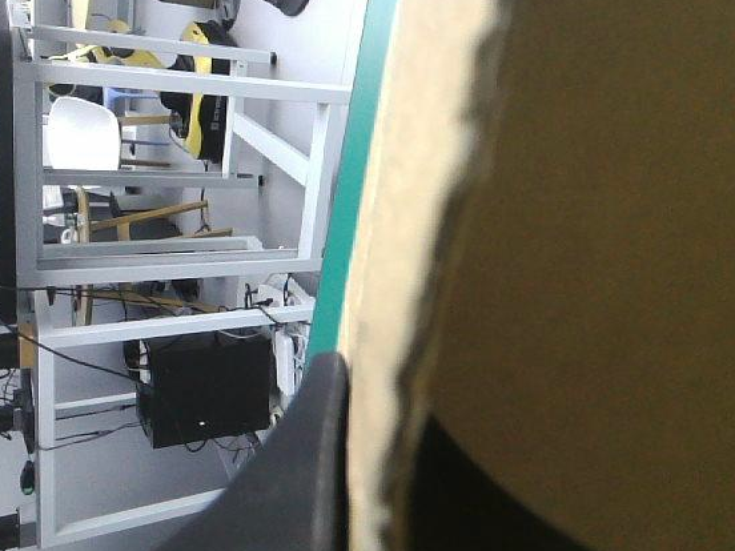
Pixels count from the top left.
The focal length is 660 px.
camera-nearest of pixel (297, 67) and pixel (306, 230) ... Pixel (306, 230)
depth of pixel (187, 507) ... 2.71 m
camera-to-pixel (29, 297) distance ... 2.12 m
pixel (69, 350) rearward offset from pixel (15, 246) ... 0.38 m
